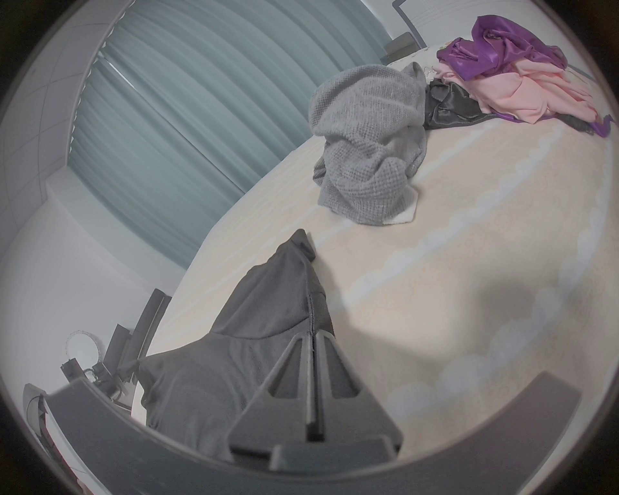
Taking depth into account, the spot at (252, 247) and the spot at (405, 250) are 0.263 m apart.
In this image, the depth of the spot at (206, 316) is roughly 0.265 m.
Of the pair the spot at (252, 247) and the spot at (366, 182), the one farther out is the spot at (252, 247).
The distance from the camera to the spot at (405, 250) comes out to 0.108 m.
The camera is separated from the spot at (230, 353) by 0.151 m.
From where the picture was taken, the spot at (416, 191) is about 0.133 m away.
